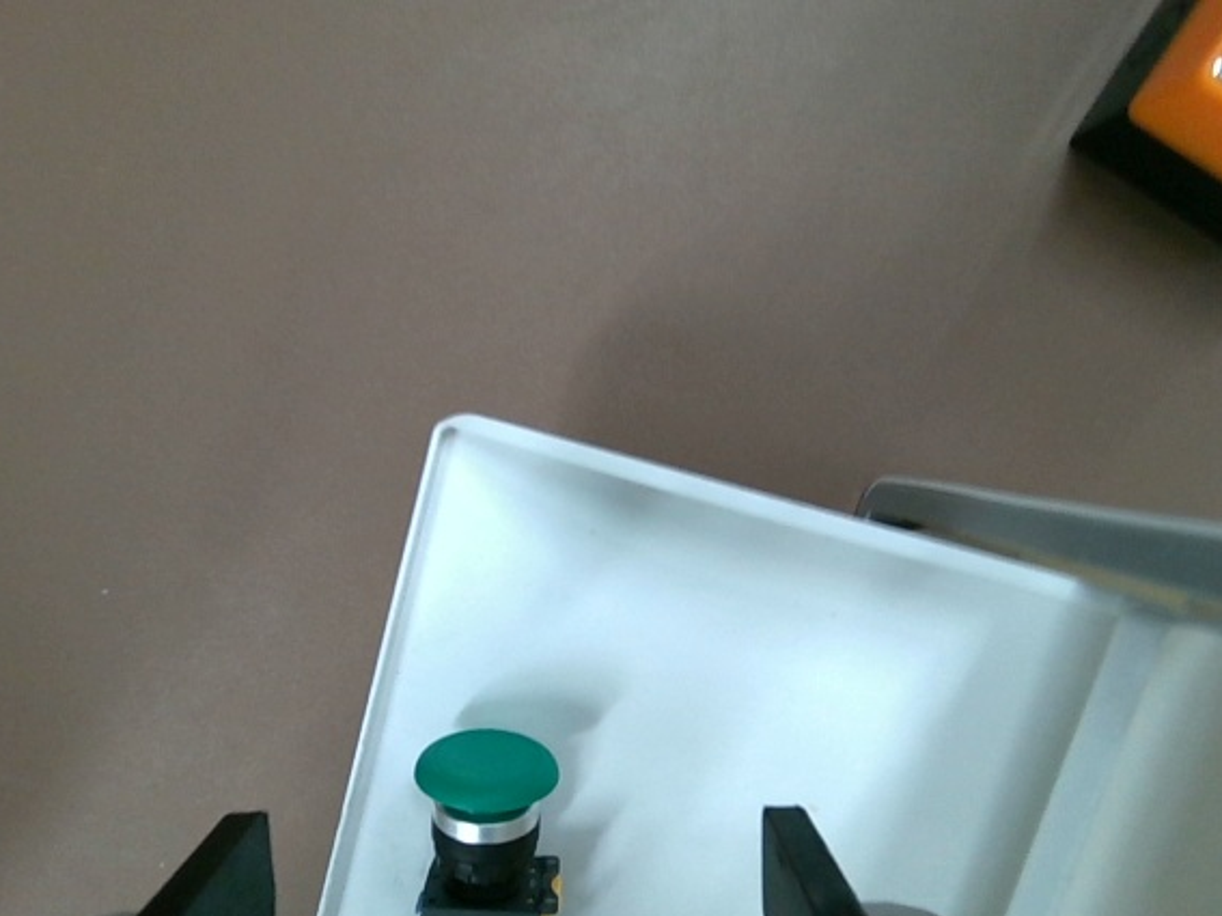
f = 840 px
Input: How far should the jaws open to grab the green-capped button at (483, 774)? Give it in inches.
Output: 1.4
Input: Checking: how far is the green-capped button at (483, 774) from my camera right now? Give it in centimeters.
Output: 21.4
